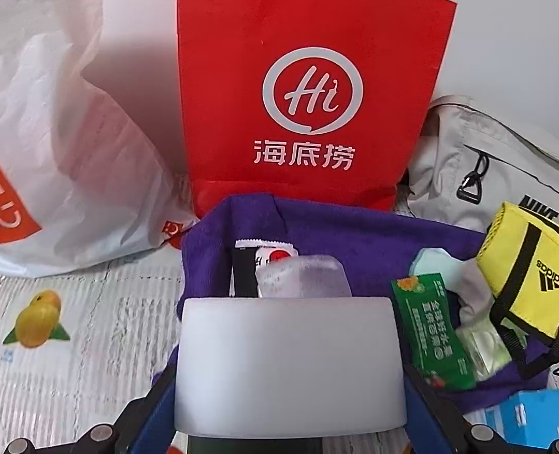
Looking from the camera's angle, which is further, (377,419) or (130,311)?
(130,311)

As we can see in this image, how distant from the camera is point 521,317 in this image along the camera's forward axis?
0.138 metres

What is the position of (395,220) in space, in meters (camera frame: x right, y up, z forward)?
(0.126, 0.011, 0.334)

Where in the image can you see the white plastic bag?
(22, 142)

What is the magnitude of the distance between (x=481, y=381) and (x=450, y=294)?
9.9cm

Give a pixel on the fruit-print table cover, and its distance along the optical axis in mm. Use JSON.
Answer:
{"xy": [89, 339], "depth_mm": 232}

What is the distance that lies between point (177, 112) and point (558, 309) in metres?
0.410

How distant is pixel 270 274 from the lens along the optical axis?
0.287 metres

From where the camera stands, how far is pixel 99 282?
0.907 feet

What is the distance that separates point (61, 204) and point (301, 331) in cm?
20.6

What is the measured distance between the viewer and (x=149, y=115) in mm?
348

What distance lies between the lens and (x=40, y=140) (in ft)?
0.528

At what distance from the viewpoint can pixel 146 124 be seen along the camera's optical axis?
35.0cm

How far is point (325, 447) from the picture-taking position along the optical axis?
19.2 centimetres

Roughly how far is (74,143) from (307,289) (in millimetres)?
230

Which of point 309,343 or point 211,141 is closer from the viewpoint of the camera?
point 309,343

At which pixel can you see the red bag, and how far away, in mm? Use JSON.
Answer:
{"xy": [307, 80], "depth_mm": 246}

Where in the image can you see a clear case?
(302, 277)

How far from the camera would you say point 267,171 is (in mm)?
312

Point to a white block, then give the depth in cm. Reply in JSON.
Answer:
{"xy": [289, 365], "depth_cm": 9.6}

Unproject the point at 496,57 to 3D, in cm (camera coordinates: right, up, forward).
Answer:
(31.1, 27.3, 34.5)

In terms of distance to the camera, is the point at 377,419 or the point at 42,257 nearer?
the point at 377,419

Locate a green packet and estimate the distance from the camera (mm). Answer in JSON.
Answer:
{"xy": [434, 334], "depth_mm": 254}
